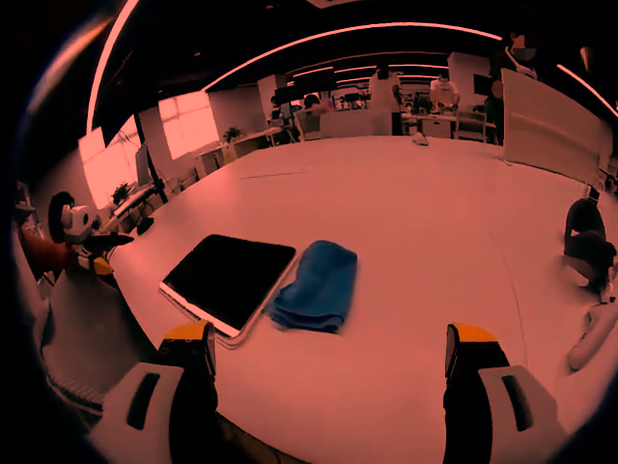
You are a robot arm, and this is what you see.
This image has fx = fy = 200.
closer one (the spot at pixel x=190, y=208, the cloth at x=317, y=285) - the cloth at x=317, y=285
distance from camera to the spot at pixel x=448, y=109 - 2.29 meters
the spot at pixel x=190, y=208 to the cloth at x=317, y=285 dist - 0.59 meters
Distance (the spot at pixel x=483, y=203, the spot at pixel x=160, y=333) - 0.59 meters
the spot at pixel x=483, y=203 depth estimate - 0.31 meters
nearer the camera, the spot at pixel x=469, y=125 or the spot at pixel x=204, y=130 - the spot at pixel x=469, y=125
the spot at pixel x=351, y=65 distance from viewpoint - 4.16 meters
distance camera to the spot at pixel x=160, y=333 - 0.19 meters
